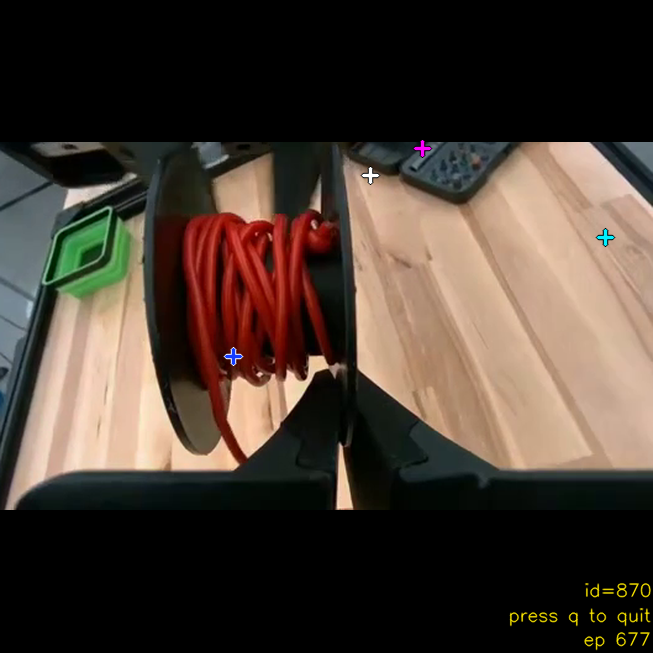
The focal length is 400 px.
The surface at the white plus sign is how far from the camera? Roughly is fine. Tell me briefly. 50 cm.
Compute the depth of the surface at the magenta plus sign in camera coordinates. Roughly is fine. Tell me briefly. About 47 cm.
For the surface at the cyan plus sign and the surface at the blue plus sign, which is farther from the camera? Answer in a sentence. The surface at the cyan plus sign lies farther out.
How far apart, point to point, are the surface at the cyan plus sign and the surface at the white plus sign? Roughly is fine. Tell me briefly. Estimated: 26 cm.
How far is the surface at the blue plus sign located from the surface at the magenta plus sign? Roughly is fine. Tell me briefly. Just about 44 cm.
